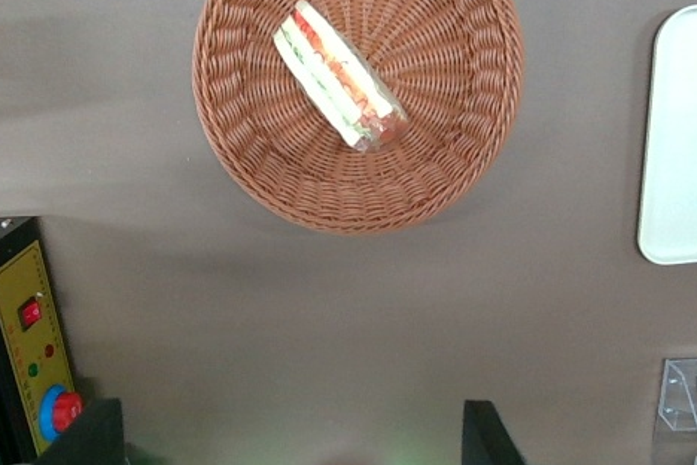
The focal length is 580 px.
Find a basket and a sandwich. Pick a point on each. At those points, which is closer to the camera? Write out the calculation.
Basket: pixel (262, 157), depth: about 56.6 cm
Sandwich: pixel (337, 76), depth: about 46.9 cm
Compare the depths: 46.9 < 56.6
Answer: sandwich
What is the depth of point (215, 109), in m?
0.528
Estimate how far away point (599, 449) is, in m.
0.719
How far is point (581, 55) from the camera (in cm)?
56.0
